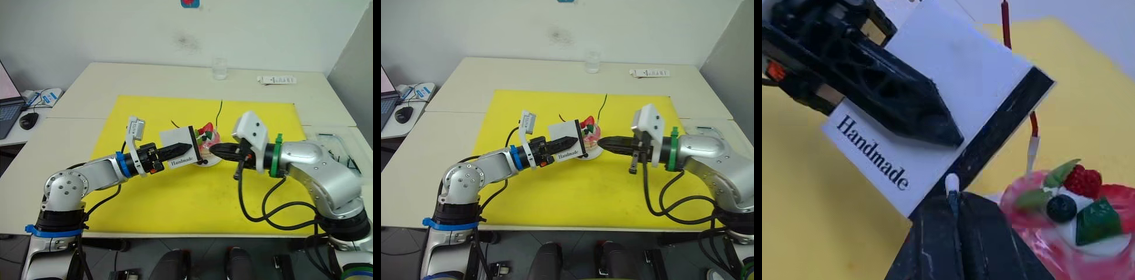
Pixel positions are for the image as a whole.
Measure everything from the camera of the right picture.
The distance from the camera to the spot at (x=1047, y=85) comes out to 0.150 m.
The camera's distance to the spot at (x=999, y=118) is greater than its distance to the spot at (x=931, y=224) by 0.077 m.
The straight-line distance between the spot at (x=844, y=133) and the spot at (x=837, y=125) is 0.006 m.
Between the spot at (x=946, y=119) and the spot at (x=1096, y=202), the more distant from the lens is the spot at (x=1096, y=202).
